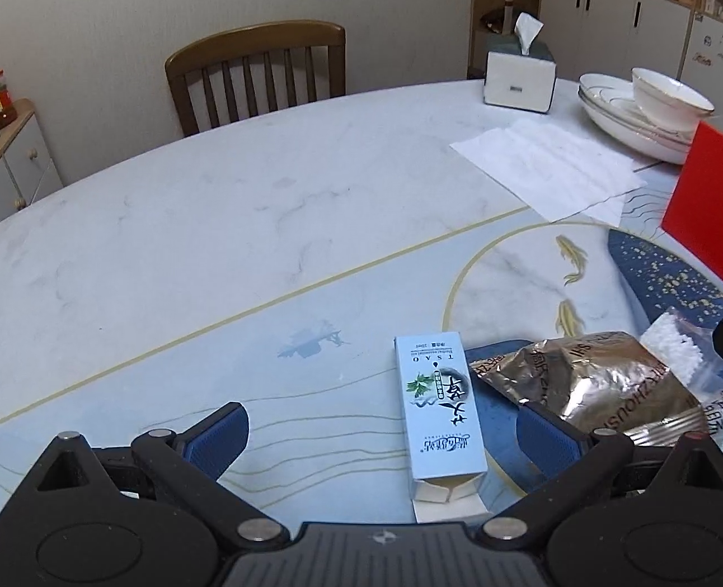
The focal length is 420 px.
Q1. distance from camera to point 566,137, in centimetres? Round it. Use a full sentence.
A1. In camera coordinates, point 566,137 has a depth of 41 centimetres.

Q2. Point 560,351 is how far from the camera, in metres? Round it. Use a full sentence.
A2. Measured from the camera, point 560,351 is 0.17 metres away.

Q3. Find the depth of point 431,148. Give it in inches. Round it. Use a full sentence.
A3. Along the camera's viewing axis, point 431,148 is 15 inches out.

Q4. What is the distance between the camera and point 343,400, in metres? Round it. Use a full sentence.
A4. Along the camera's viewing axis, point 343,400 is 0.21 metres out.

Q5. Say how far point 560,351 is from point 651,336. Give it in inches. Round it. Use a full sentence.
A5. The distance from point 560,351 to point 651,336 is 3 inches.

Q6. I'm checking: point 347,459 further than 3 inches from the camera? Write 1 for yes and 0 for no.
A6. 1

